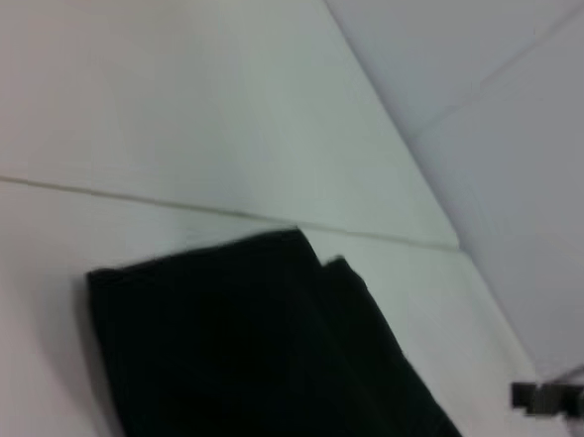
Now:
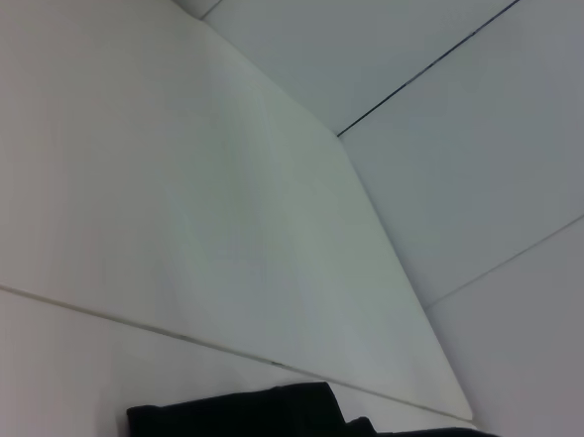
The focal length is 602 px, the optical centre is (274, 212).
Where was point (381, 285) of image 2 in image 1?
[358, 125]
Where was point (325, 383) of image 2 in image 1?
[297, 230]
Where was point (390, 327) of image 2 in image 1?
[369, 167]
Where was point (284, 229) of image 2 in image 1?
[242, 73]
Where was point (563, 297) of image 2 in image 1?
[550, 114]
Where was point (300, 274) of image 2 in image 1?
[265, 121]
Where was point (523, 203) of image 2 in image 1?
[506, 16]
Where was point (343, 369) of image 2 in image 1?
[318, 213]
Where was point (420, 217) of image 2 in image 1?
[398, 47]
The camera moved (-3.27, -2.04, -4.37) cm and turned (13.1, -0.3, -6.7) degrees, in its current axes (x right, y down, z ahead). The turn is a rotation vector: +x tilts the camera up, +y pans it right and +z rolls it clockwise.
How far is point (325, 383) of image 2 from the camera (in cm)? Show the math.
Match in image 1: (297, 230)
Lens distortion: small
Without the rotation = (297, 230) rotated by (-13.1, 0.3, 6.7) degrees = (290, 374)
Disparity in x = 290 - 325 = -35 px
Pixels from centre = 290 - 274 = 16 px
Depth = (focal length * move right - pixels from centre * move ahead) / disparity = (602 * (-3.27) - 16 * (-4.37)) / (-35) = (-1968.54 - (-69.92)) / (-35) = -1898.62 / (-35) = 54.2 cm
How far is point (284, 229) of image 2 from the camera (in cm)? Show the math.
Match in image 1: (242, 73)
Lens distortion: small
Without the rotation = (242, 73) rotated by (-13.1, 0.3, 6.7) degrees = (254, 210)
Disparity in x = 254 - 284 = -30 px
Pixels from centre = 254 - 274 = -20 px
Depth = (focal length * move right - pixels from centre * move ahead) / disparity = (602 * (-3.27) - (-20) * (-4.37)) / (-30) = (-1968.54 - 87.4) / (-30) = -2055.94 / (-30) = 68.5 cm
